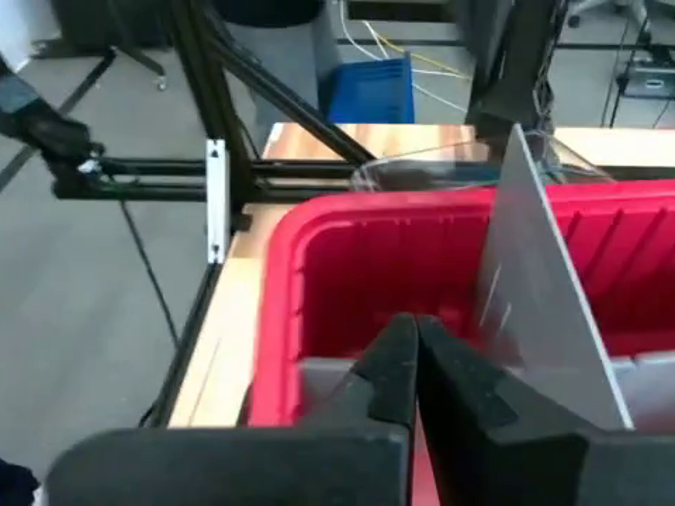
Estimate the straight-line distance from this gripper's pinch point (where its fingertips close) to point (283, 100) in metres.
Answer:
0.464

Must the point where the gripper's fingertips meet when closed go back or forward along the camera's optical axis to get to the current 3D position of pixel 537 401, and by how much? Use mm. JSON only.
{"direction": "back", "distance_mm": 45}

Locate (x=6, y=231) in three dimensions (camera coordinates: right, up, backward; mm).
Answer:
(-1190, 78, -1730)

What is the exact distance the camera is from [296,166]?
657 mm

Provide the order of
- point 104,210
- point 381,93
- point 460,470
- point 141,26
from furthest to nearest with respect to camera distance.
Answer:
point 141,26, point 104,210, point 381,93, point 460,470

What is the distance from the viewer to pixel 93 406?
1.278 meters

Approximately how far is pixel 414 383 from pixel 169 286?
1.545 m

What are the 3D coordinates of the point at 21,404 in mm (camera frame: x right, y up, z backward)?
(-854, -411, -1296)

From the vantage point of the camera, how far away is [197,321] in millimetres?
526

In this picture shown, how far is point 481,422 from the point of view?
0.193ft

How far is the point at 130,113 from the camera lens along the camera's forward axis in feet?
7.187

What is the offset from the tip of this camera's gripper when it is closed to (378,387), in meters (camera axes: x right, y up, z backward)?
(-0.013, -0.001, 0.039)

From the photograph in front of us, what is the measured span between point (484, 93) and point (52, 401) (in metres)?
1.361

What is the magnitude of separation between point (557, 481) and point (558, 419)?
0.067 feet

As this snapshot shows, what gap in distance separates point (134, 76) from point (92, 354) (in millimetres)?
1628

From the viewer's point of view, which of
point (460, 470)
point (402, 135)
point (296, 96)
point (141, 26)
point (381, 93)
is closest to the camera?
point (460, 470)

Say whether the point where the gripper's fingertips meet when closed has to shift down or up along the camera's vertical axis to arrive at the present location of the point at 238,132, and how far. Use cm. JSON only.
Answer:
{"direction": "up", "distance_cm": 16.8}

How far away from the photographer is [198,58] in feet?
1.617

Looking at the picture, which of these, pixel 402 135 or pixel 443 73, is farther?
pixel 443 73

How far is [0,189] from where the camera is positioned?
1899mm

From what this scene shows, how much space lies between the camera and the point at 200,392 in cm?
46.9

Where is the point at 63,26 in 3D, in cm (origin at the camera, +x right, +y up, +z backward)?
(-140.4, 117.1, -245.2)

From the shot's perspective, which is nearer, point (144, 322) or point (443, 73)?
point (144, 322)

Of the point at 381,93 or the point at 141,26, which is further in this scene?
the point at 141,26

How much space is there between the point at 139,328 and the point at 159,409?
1057mm

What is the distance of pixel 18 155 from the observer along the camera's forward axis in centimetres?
203.0

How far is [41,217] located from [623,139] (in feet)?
6.213
